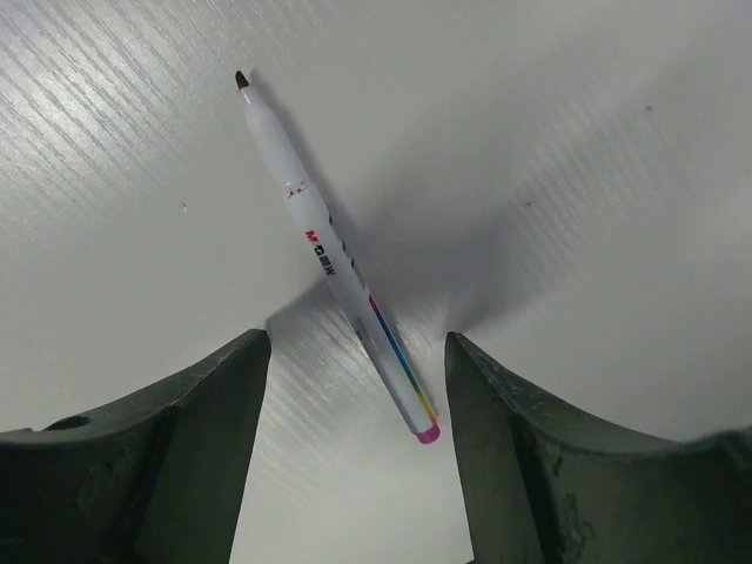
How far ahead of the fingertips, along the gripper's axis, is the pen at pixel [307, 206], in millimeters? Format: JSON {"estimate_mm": 18}
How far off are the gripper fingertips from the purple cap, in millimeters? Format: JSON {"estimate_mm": 43}
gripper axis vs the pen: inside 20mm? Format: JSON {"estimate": false}
